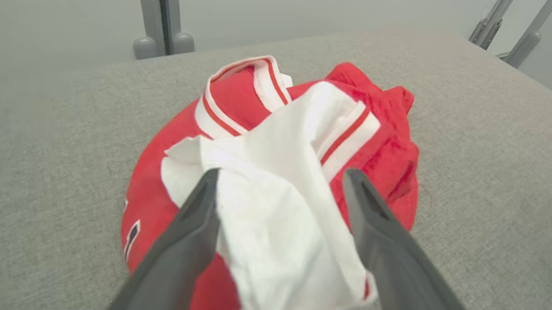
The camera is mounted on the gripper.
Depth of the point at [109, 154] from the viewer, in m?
0.217 m
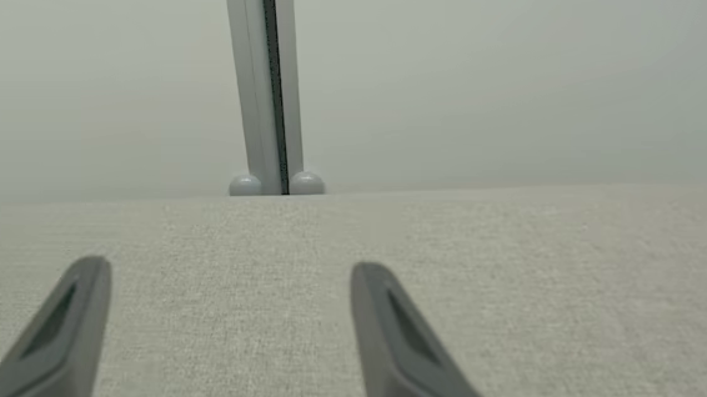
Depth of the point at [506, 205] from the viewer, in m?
0.384 m
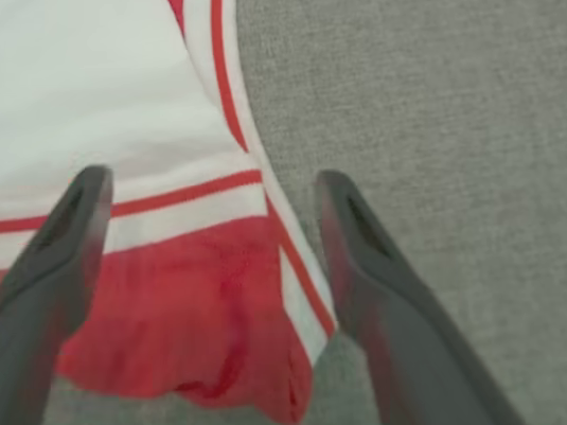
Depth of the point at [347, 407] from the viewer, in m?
0.139 m
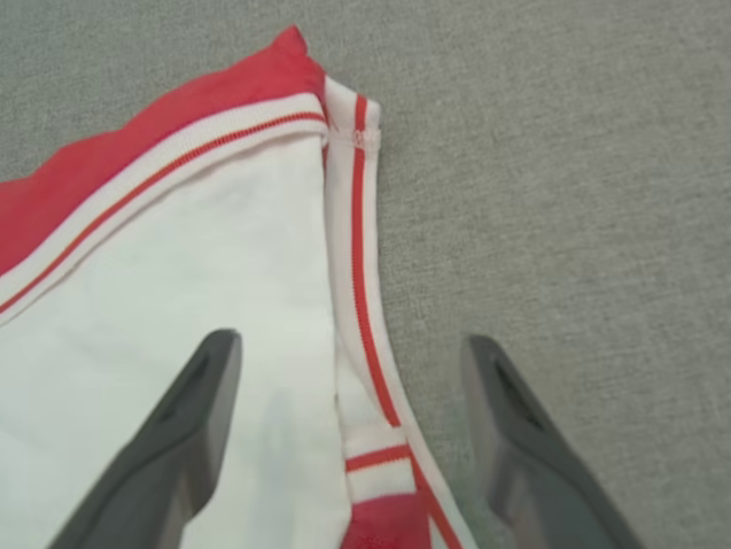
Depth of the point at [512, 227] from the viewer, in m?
0.169 m
